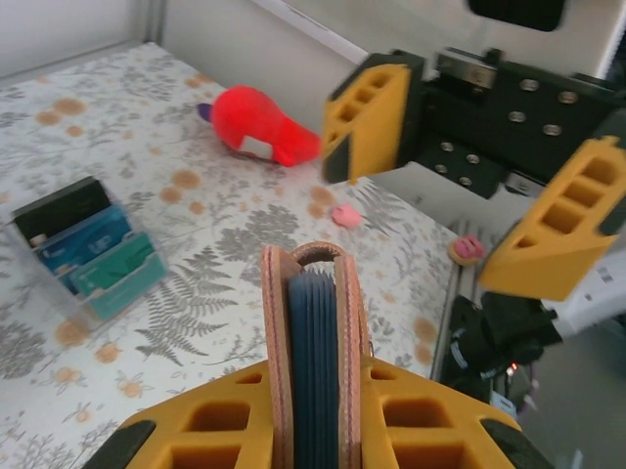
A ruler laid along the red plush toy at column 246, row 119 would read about 161 mm.
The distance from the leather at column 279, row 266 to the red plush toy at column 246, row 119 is 537 mm.
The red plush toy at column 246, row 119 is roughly 94 mm across.
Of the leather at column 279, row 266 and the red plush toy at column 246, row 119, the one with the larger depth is the red plush toy.
